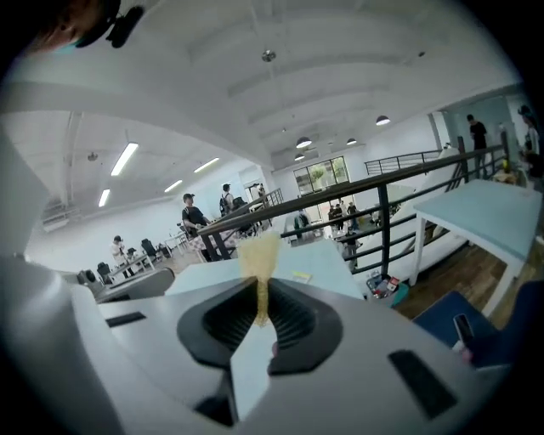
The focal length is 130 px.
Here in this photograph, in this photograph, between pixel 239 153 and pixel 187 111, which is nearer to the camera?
pixel 187 111

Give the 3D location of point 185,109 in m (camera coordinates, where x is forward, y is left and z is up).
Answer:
(1.046, 0.880, 1.206)

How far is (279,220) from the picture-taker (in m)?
4.317

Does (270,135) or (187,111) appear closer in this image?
(187,111)

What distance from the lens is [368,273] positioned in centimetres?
82.5

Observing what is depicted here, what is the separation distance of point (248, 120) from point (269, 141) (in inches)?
80.64

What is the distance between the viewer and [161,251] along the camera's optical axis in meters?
4.243

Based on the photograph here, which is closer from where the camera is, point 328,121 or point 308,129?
point 328,121

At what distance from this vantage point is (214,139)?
1737mm

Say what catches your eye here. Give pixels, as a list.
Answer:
- thin yellow sponge (259,254)

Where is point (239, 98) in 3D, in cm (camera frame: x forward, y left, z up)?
(249.2, 62.4, 296.2)

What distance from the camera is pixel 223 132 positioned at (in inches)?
74.70

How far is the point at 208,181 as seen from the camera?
5.506 m

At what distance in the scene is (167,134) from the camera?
262.1cm

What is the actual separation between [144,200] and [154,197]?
47.9 centimetres

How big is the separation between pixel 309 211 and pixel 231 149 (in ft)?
19.148

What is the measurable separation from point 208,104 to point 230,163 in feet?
12.083

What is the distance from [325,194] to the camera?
0.814 m
